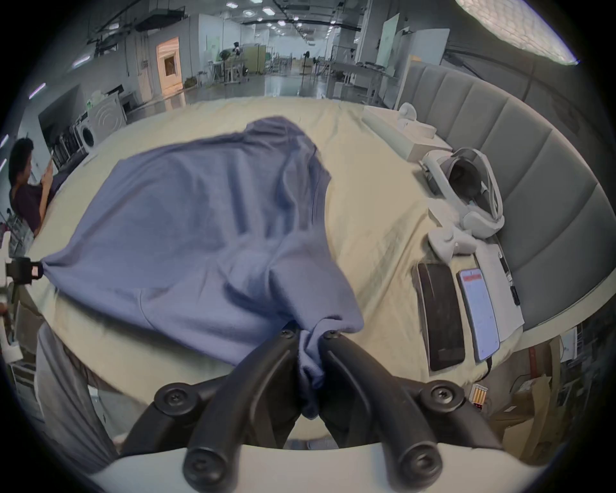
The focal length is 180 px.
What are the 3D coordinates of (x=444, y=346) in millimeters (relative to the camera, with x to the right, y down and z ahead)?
(186, 135, 178)

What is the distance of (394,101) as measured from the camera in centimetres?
240.8

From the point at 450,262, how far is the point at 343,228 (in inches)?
8.08

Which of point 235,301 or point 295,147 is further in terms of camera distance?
point 295,147

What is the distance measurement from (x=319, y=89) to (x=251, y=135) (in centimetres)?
427.4

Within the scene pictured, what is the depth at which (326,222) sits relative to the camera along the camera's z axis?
10.71 inches

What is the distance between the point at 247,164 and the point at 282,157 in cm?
7.6

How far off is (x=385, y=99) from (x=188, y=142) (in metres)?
4.260

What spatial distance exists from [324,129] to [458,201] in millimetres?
407

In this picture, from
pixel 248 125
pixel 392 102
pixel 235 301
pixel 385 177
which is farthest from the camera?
pixel 392 102

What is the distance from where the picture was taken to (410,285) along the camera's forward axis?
22.4cm

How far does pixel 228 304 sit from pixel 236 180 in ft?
0.771

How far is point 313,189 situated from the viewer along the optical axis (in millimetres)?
306

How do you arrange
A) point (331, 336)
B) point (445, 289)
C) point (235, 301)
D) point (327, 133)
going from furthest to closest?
1. point (327, 133)
2. point (445, 289)
3. point (235, 301)
4. point (331, 336)

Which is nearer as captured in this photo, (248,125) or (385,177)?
(385,177)

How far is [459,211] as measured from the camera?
0.294 meters

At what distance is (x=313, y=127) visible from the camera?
470 millimetres

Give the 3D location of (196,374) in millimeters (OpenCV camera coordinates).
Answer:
(-121, 139, 143)

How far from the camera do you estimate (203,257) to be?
0.216m

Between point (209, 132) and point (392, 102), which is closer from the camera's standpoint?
point (209, 132)

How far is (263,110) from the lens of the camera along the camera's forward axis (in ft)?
1.816

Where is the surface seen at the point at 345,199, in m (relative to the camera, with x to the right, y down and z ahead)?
(0.066, -0.081, 0.305)

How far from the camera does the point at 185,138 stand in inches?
16.01
